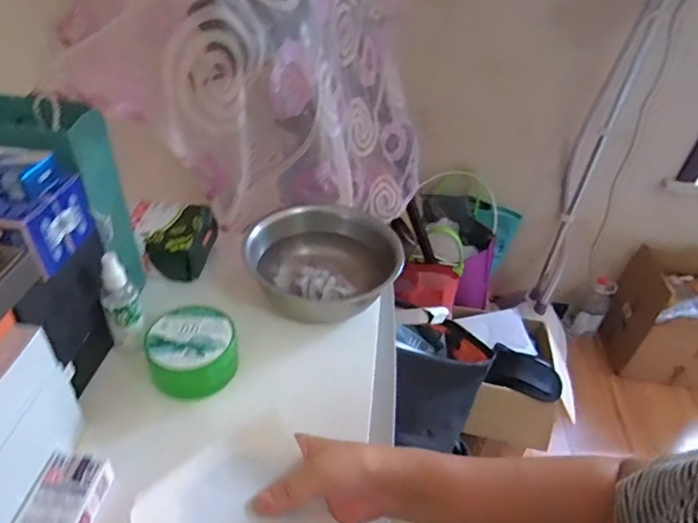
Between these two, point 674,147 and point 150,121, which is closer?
point 150,121

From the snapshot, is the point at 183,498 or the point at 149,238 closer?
the point at 183,498

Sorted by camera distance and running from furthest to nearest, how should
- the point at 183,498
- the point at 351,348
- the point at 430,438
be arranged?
the point at 430,438, the point at 351,348, the point at 183,498

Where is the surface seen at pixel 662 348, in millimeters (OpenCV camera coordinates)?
(1033, 285, 1711)

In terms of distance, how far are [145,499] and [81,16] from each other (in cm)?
48.2

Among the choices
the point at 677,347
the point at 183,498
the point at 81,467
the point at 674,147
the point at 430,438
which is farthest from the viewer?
the point at 677,347

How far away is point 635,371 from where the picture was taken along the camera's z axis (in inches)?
69.95

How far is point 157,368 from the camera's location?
1.710 feet

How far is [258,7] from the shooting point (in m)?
0.498

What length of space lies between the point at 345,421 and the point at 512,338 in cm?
90.8

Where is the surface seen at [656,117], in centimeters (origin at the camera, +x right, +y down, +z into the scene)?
(81.5, -38.5, 137.9)

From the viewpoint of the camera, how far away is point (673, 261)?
170.0 centimetres

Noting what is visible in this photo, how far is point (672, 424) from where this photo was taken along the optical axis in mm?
1809

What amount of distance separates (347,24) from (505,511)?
657mm

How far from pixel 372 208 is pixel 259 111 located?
452 millimetres

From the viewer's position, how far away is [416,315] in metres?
1.050

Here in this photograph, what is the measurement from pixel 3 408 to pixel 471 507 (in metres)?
0.393

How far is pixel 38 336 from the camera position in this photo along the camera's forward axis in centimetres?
41.2

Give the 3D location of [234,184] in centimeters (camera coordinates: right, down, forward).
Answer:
(-14.0, -9.3, 60.2)

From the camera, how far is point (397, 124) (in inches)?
38.64

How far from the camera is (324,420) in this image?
2.357 feet

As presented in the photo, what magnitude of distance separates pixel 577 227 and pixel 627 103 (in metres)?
0.411

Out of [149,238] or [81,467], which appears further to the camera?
[149,238]
